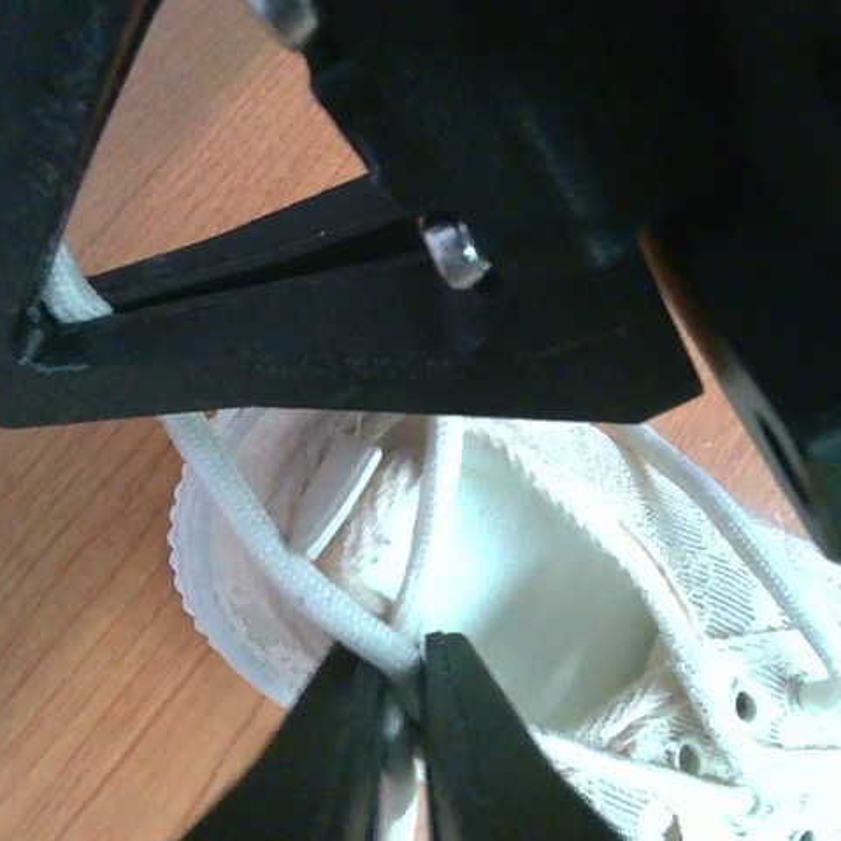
Lining up the fingers on the sneaker seen at (718, 683) means moving them 5cm to the right and 2cm down.
